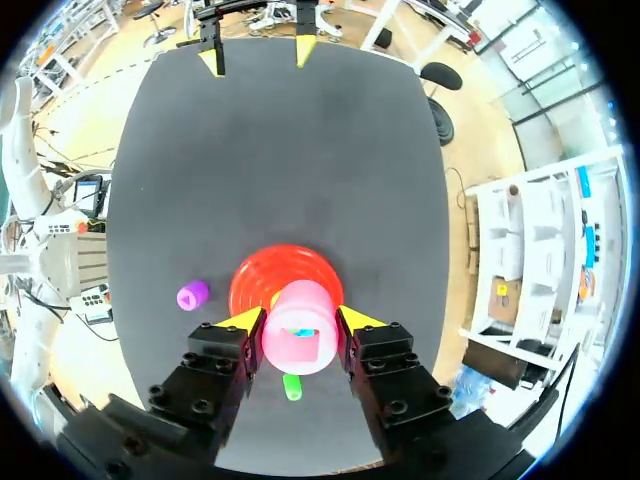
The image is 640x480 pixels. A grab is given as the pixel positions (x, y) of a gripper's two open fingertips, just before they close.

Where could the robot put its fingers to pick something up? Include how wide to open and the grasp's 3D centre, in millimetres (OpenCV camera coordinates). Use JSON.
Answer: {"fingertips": [[185, 278], [205, 309]], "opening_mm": 54, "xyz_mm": [-163, 87, 265]}

